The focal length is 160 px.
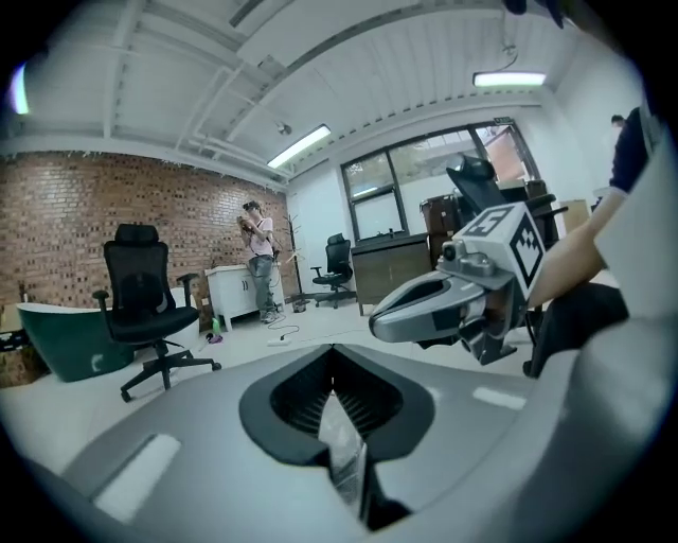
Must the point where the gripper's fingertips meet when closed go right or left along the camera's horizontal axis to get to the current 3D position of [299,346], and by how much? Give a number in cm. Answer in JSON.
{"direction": "left", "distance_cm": 28.3}

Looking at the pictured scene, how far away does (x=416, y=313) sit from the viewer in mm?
122

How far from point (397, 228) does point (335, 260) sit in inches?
48.56

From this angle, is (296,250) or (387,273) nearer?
(387,273)

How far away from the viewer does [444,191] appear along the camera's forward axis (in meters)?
2.217

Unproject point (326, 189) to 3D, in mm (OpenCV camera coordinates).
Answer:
(-145, -1566, 2909)

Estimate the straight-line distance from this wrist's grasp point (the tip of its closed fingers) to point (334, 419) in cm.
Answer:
63.6

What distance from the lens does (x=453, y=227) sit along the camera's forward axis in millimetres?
1207

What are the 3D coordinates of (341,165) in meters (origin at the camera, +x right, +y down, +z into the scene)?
(0.151, -2.134, 2.944)

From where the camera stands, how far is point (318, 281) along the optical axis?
2.429 m

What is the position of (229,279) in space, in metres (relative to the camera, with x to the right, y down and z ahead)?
(-1.307, 0.118, 1.789)

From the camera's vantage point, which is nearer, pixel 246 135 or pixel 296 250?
pixel 246 135

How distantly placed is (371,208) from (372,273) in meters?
1.748

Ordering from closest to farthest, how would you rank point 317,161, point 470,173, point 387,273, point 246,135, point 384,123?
point 470,173 → point 387,273 → point 246,135 → point 384,123 → point 317,161

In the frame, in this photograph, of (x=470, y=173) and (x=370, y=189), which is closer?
(x=470, y=173)

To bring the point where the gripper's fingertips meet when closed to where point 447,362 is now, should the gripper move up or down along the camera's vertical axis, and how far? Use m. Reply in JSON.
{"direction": "down", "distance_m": 0.421}

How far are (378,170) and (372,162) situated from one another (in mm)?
214

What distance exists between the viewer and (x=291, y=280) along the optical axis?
3317mm

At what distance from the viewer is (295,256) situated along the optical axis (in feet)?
9.791

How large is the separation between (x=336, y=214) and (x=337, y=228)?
10.26 inches

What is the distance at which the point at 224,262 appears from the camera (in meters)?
2.151

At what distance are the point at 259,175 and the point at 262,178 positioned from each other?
104 millimetres

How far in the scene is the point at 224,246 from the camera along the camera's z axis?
217.3 cm

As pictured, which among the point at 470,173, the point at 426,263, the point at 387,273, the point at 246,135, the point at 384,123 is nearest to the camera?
the point at 470,173

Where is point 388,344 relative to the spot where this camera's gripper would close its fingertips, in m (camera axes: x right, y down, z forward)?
(0.361, 0.454, 0.897)

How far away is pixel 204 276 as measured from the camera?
188.2 cm

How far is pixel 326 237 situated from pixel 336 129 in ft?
6.450
